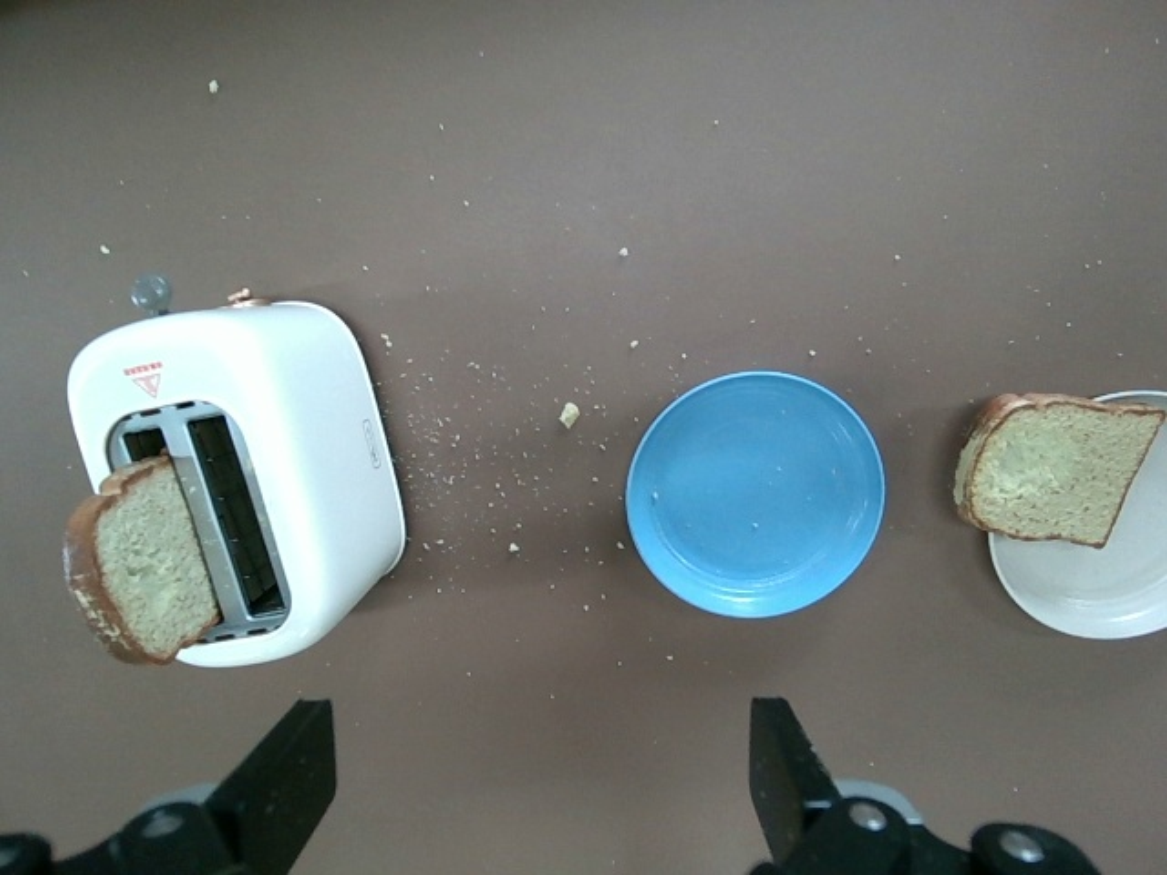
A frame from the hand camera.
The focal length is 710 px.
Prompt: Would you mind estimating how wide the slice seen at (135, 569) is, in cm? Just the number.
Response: 7.8

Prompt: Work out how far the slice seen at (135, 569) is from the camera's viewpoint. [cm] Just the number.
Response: 38.1

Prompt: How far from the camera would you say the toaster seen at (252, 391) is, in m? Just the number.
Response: 0.407

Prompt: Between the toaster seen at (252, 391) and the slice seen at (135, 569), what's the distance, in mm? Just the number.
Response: 115

